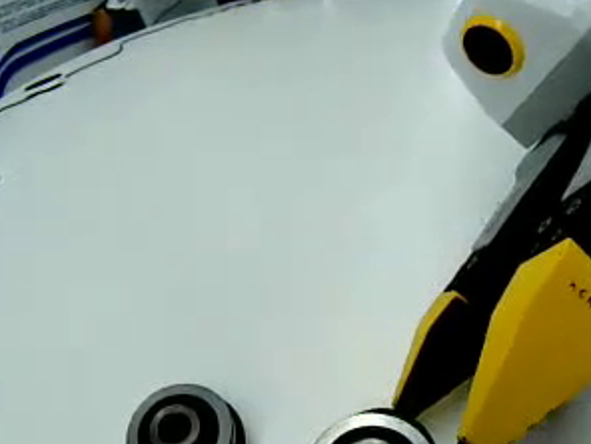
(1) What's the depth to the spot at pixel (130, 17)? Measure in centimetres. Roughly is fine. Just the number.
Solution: 136
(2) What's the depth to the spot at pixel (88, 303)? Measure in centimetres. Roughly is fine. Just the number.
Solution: 22
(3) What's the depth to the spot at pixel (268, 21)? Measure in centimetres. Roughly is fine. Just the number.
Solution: 97
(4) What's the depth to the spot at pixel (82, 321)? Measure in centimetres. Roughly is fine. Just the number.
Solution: 20
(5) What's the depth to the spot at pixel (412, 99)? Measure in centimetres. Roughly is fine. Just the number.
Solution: 41
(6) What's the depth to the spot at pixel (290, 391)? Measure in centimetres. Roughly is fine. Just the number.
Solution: 16
